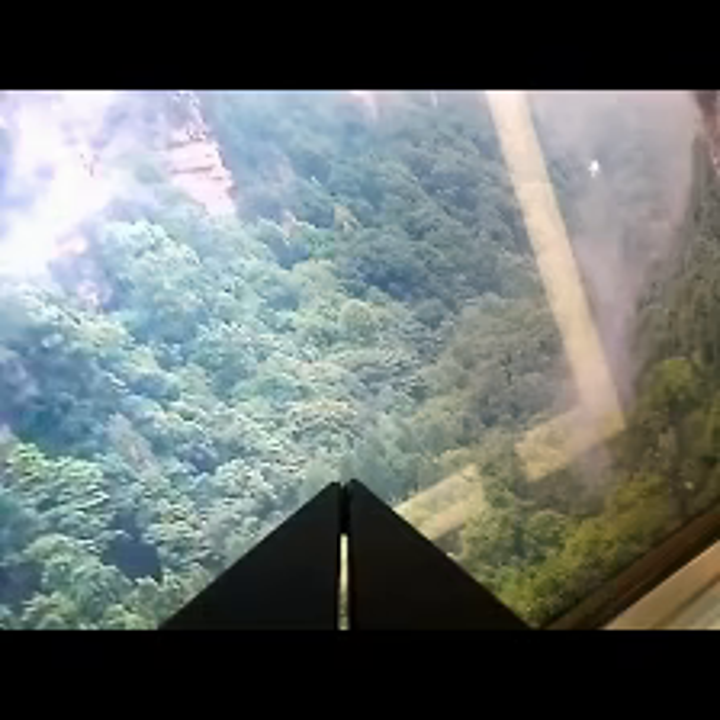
Input: So how far away from us is the surface at (181, 596) in this picture?
Output: about 45.2 centimeters
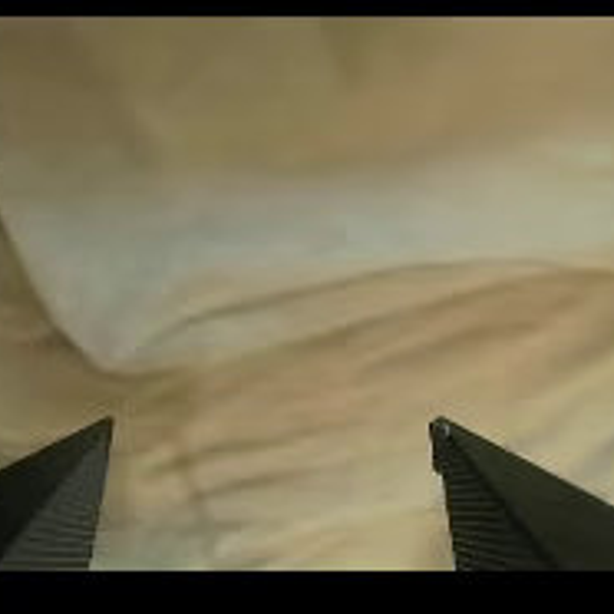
Input: So how far away from us is the surface at (278, 47) in this picture?
Output: about 22.4 centimeters
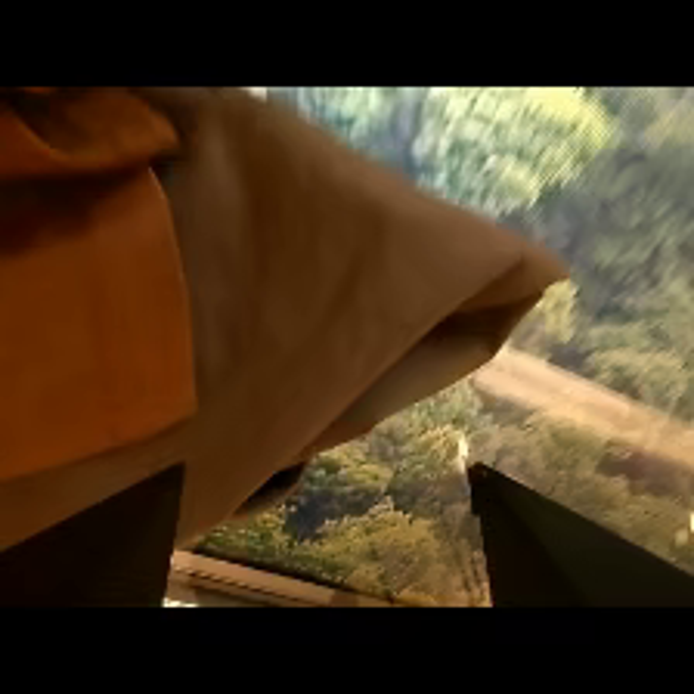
Input: So how far away from us is the surface at (692, 168) in this picture?
Output: about 27.6 centimeters
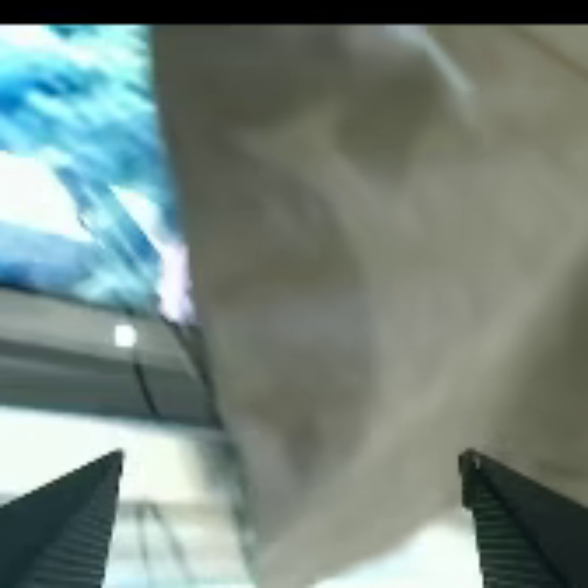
Input: So how far away from us is the surface at (474, 138) in this picture?
Output: about 20.2 centimeters
